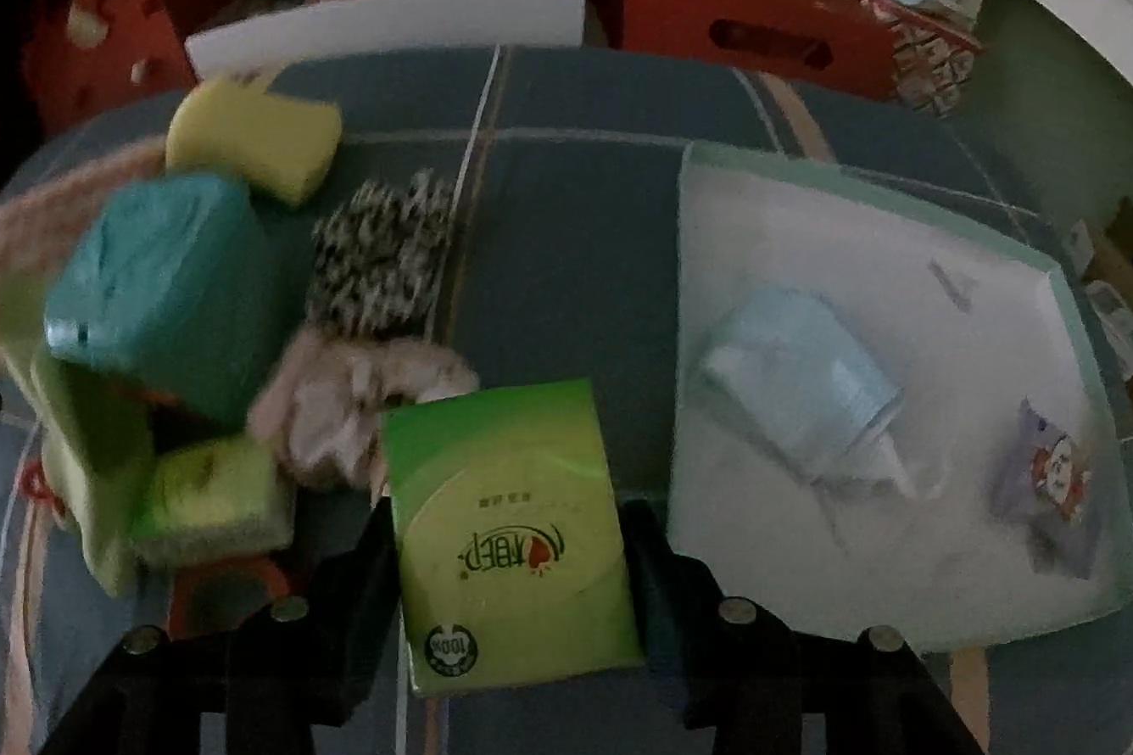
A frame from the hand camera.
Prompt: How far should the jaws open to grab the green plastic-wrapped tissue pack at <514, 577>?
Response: approximately 4.3 centimetres

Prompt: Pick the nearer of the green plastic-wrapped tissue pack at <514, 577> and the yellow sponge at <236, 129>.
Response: the green plastic-wrapped tissue pack

